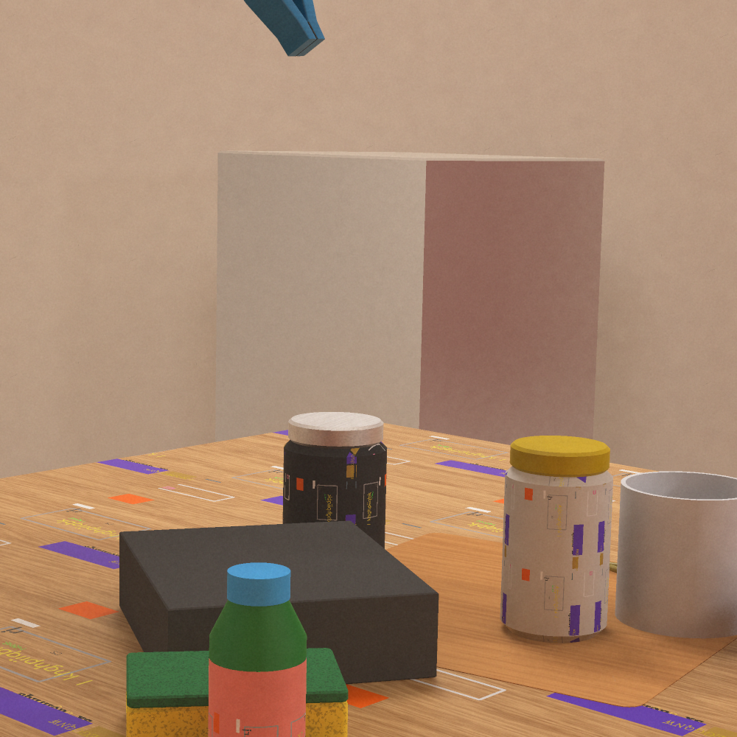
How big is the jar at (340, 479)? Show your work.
Physical size ≈ 7.2 cm
Endpoints: (283, 478), (385, 481)
Size in the image = √((385 − 283)² + (481 − 478)²) = 102 px
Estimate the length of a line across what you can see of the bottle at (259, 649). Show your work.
Physical size ≈ 4.5 cm
Endpoints: (209, 649), (306, 650)
Size in the image = √((306 − 209)² + (650 − 649)²) = 97 px
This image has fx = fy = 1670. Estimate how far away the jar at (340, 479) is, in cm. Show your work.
Distance from the camera = focal length × physical size ÷ size in the image = 1670 × 7.2 ÷ 102 = 117.9 cm
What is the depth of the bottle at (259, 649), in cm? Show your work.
Distance from the camera = focal length × physical size ÷ size in the image = 1670 × 4.5 ÷ 97 = 77.5 cm
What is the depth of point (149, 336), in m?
3.525
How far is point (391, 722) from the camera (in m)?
0.885
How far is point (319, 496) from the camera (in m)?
1.154
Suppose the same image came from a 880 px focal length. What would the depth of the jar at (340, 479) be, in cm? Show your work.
Distance from the camera = focal length × physical size ÷ size in the image = 880 × 7.2 ÷ 102 = 62.1 cm
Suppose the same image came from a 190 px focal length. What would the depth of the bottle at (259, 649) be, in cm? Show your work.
Distance from the camera = focal length × physical size ÷ size in the image = 190 × 4.5 ÷ 97 = 8.8 cm
